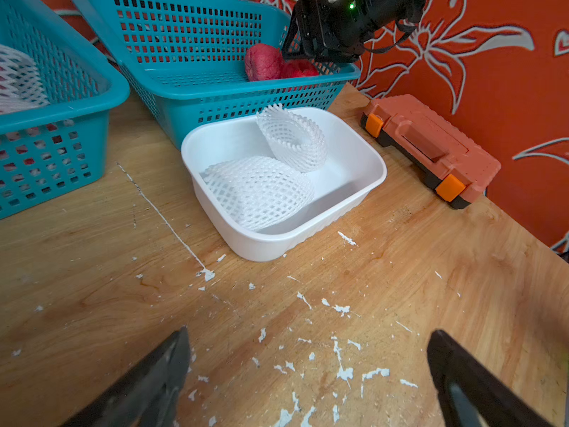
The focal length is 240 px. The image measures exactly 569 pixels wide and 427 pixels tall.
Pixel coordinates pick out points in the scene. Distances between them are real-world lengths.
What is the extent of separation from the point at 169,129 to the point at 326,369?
0.992 feet

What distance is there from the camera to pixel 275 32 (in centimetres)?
50.8

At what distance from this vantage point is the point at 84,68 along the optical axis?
24.1 centimetres

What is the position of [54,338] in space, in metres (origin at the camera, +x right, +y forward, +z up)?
(-0.167, 0.199, -0.086)

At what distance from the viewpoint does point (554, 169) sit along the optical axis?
431 mm

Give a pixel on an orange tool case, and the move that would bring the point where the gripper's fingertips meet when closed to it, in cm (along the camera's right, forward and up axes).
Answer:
(430, 148), offset (27.2, 33.4, 16.5)

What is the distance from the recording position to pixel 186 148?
0.828 feet

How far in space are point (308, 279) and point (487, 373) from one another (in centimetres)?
20.8

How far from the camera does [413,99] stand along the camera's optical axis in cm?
54.0

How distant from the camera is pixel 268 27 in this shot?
0.501 m

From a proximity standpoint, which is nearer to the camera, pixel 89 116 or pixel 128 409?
pixel 128 409

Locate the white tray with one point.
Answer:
(332, 215)

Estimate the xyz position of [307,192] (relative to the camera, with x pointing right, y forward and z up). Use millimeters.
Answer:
(30, 292, 24)

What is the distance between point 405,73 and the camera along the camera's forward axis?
59.7cm

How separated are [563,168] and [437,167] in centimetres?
28.8

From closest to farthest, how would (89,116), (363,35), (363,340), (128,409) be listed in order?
(128,409)
(89,116)
(363,340)
(363,35)

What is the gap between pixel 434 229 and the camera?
37.0cm

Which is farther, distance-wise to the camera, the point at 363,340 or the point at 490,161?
the point at 490,161

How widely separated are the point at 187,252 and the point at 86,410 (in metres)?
0.197
